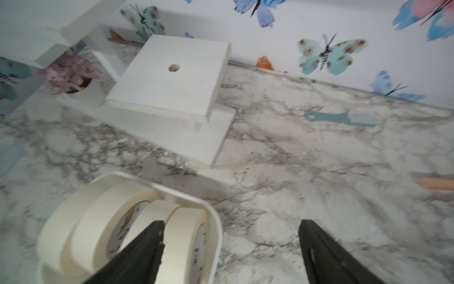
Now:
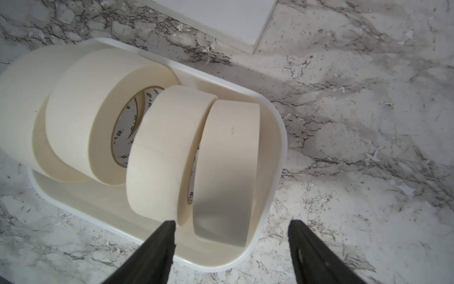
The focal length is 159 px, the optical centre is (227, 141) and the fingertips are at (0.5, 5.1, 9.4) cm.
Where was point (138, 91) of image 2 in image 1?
[132, 206]
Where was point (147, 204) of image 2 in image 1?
out of view
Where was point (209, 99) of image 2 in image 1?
[173, 208]
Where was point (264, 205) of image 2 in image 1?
[207, 282]
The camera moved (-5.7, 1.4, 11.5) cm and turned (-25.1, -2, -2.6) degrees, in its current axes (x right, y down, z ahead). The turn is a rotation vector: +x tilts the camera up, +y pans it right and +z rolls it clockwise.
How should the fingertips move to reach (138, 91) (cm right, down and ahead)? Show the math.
In image 1: (132, 206)
Lens distortion: small, but non-square pixels can throw off triangulation
Depth by eye ~ 12.6 cm
Right of the camera ~ -7.1 cm
Down from the camera ~ -3.6 cm
Offset = (right, down, depth) - fingertips = (-7.1, -3.6, 12.6) - (0.5, 5.1, 9.4) = (-7.6, -8.7, 3.2) cm
Between the fingers? no
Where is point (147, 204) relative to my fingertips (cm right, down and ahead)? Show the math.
In image 1: out of view, so can't triangulate
Depth by eye ~ 10.4 cm
Right of the camera ~ -5.2 cm
Down from the camera ~ 3.8 cm
Offset = (right, down, depth) - fingertips = (-5.2, 3.8, 10.4) - (0.5, 5.1, 9.4) = (-5.7, -1.3, 1.0) cm
Between the fingers? no
